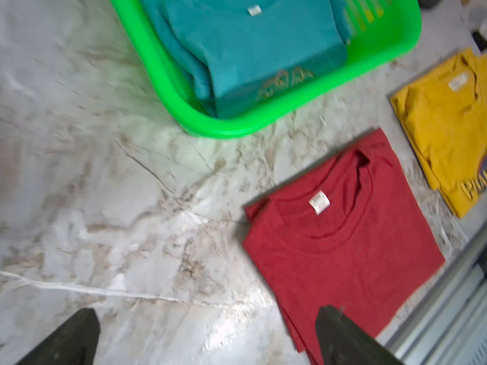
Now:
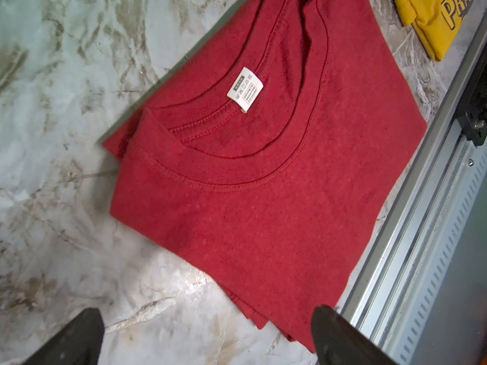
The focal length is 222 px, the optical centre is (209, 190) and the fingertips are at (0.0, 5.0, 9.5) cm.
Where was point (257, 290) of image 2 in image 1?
[304, 322]
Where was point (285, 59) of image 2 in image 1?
[344, 192]
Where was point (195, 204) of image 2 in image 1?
[281, 254]
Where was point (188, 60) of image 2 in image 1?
[292, 180]
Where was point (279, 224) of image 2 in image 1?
[325, 285]
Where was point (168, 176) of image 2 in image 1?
[272, 234]
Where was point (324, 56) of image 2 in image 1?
[368, 196]
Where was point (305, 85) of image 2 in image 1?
[354, 209]
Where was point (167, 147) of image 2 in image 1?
[275, 219]
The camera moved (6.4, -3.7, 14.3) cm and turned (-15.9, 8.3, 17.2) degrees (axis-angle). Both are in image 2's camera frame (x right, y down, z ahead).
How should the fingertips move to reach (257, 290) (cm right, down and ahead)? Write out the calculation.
Match in image 1: (304, 322)
Lens distortion: small
Corrected for the turn = (304, 322) rotated by (15.9, -8.3, -17.2) degrees = (282, 221)
Disparity in y = 221 - 290 = -69 px
Pixels from centre = 221 - 190 = 31 px
Depth = (focal length · move down - pixels from centre · move ahead) / disparity = (222 · (-3.7) - 31 · 14.3) / (-69) = (-821.4 - 443.3) / (-69) = -1264.7 / (-69) = 18.3 cm
Right of the camera ≈ 4.0 cm
Down from the camera ≈ 7.8 cm
Offset = (right, down, depth) - fingertips = (4.0, 7.8, 18.3) - (0.0, 5.0, 9.5) = (4.0, 2.8, 8.8) cm
If I closed now, would that point be between the fingertips? no
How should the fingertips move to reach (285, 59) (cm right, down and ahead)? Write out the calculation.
Match in image 1: (344, 192)
Lens distortion: small, but non-square pixels can throw off triangulation
Depth ≈ 18.3 cm
Right of the camera ≈ 6.3 cm
Down from the camera ≈ -10.2 cm
Offset = (right, down, depth) - fingertips = (6.3, -10.2, 18.3) - (0.0, 5.0, 9.5) = (6.3, -15.2, 8.8) cm
If I closed now, would that point be between the fingertips? no
